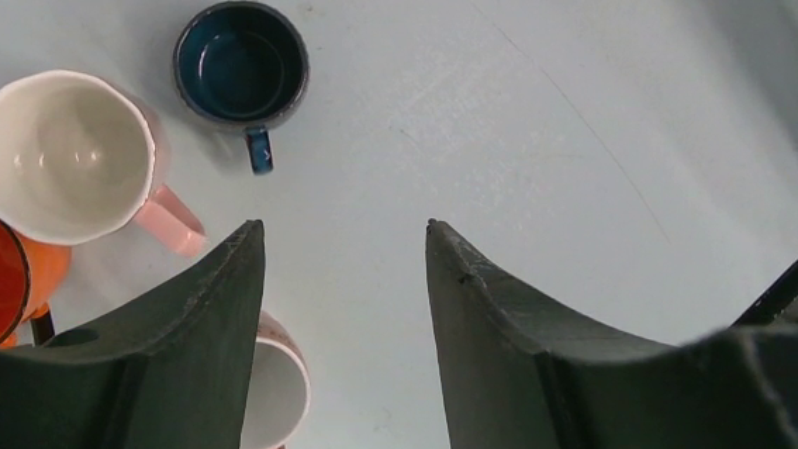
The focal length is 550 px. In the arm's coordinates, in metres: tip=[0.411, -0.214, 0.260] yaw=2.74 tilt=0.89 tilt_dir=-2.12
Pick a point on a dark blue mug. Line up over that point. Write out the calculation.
Dark blue mug: at (239, 61)
Going straight down, the gripper lands at: (288, 192)
Gap right in the picture ≈ -0.033 m
Gap up in the picture ≈ 0.090 m
Picture right, in the arm's axes = (cos(yaw), sin(yaw)) = (cos(2.74), sin(2.74)) = (-0.920, 0.391)
Picture up, in the arm's axes = (-sin(yaw), cos(yaw)) = (-0.391, -0.920)
Move = gap right × picture right + gap up × picture up = -0.033 × (-0.920, 0.391) + 0.090 × (-0.391, -0.920) = (-0.005, -0.096) m
Goal = tip + move = (0.411, -0.214) + (-0.005, -0.096) = (0.406, -0.310) m
Distance to move = √((-0.005)² + (-0.096)²) = 0.096 m
Lined up before the move (within 0.02 m)? 0.096 ≥ 0.02, so no
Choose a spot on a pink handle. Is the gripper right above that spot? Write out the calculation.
Pink handle: at (165, 216)
Going straight down, the gripper lands at: (288, 192)
Gap right in the picture ≈ -0.069 m
Gap up in the picture ≈ -0.006 m
Picture right, in the arm's axes = (cos(yaw), sin(yaw)) = (cos(2.74), sin(2.74)) = (-0.920, 0.391)
Picture up, in the arm's axes = (-sin(yaw), cos(yaw)) = (-0.391, -0.920)
Move = gap right × picture right + gap up × picture up = -0.069 × (-0.920, 0.391) + (-0.006) × (-0.391, -0.920) = (0.066, -0.021) m
Goal = tip + move = (0.411, -0.214) + (0.066, -0.021) = (0.477, -0.235) m
Distance to move = √(0.066² + (-0.021)²) = 0.069 m
Lined up (within 0.02 m)? 0.069 ≥ 0.02, so no
